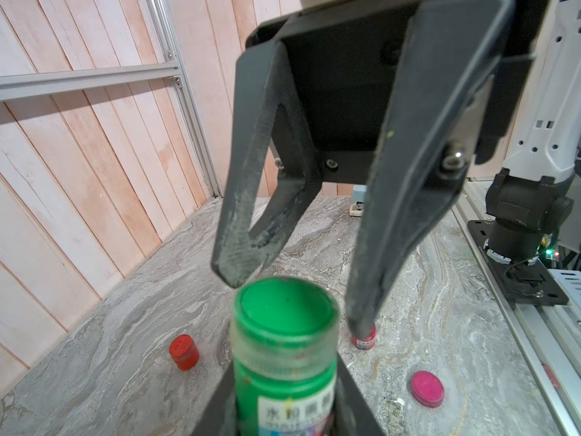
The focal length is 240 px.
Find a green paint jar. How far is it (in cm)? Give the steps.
Pixel: (270, 409)
Edge pixels: (233, 356), (336, 356)
Span in the image = 336 - 233 = 103 px
Physical span: about 2.8 cm
Distance = focal length * physical span / span in the image = 240 * 2.8 / 103 = 6.5 cm
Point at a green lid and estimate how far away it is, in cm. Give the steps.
Pixel: (285, 326)
Edge pixels: (231, 323), (337, 333)
Span in the image = sqrt((337 - 231)^2 + (333 - 323)^2) = 106 px
Physical span: about 2.9 cm
Distance = focal length * physical span / span in the image = 240 * 2.9 / 106 = 6.6 cm
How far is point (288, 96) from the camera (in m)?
0.097
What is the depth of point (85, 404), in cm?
33.7
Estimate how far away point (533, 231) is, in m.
0.351
